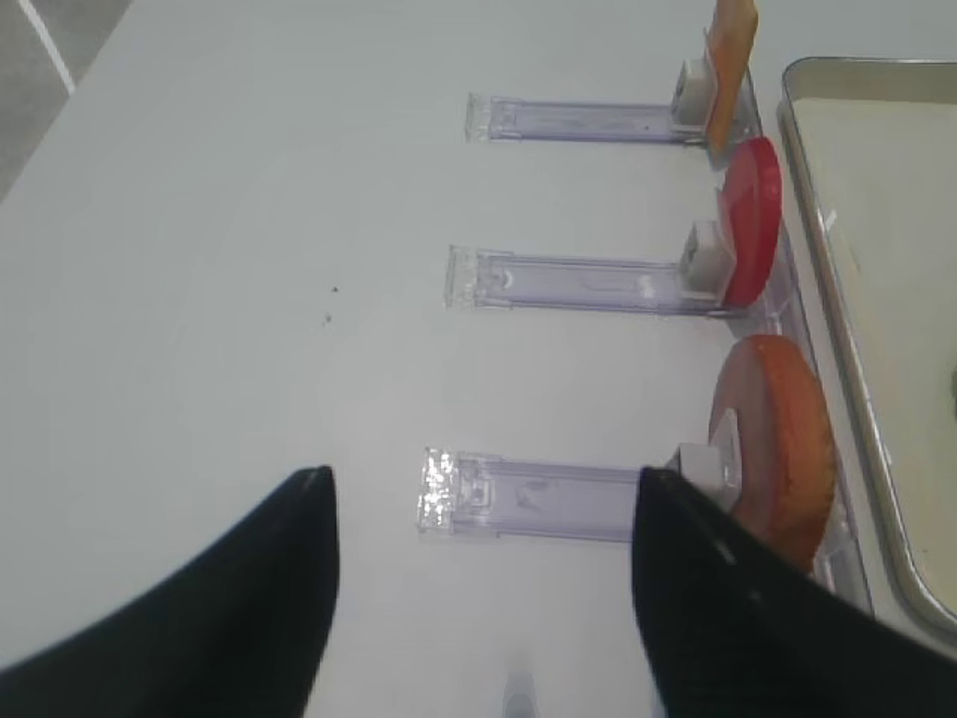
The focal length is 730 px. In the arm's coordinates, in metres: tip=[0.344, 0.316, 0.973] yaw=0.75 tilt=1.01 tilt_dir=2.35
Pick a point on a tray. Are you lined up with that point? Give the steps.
Tray: pixel (869, 126)
Spot straight below the gripper: (504, 699)
Gap right in the picture ≈ 0.219 m
Gap up in the picture ≈ 0.296 m
Picture right, in the arm's axes = (cos(yaw), sin(yaw)) = (cos(0.75), sin(0.75)) = (0.732, 0.682)
Picture up, in the arm's axes = (-sin(yaw), cos(yaw)) = (-0.682, 0.732)
Move = gap right × picture right + gap up × picture up = 0.219 × (0.732, 0.682) + 0.296 × (-0.682, 0.732) = (-0.042, 0.366) m
New position = tip + move = (0.344, 0.316) + (-0.042, 0.366) = (0.302, 0.682) m
Length of the move = √((-0.042)² + 0.366²) = 0.368 m
Lined up (within 0.02 m)? 0.368 ≥ 0.02, so no
